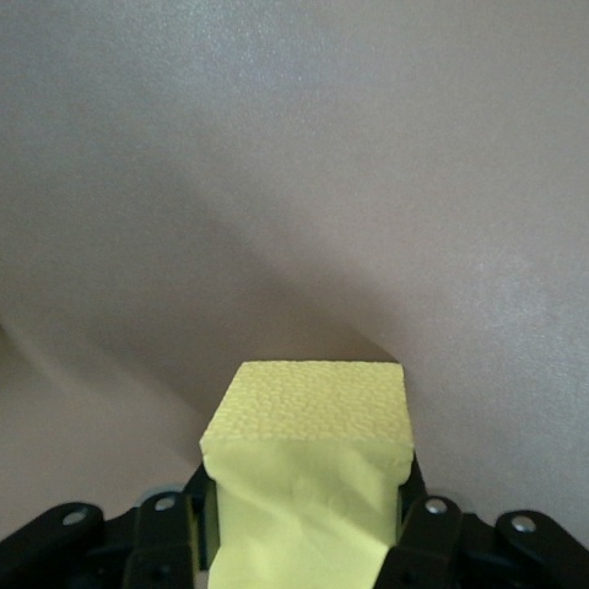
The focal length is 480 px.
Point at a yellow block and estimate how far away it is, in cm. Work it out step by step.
Location: (308, 441)
Edge pixels: (210, 475), (408, 475)
Size in the image = 408 − 210 = 198 px
True size ≈ 5.4 cm
Distance = focal length × true size / size in the image = 480 × 5.4 / 198 = 13.1 cm
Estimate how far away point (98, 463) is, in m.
0.195
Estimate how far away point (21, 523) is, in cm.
20.3
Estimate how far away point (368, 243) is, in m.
0.170
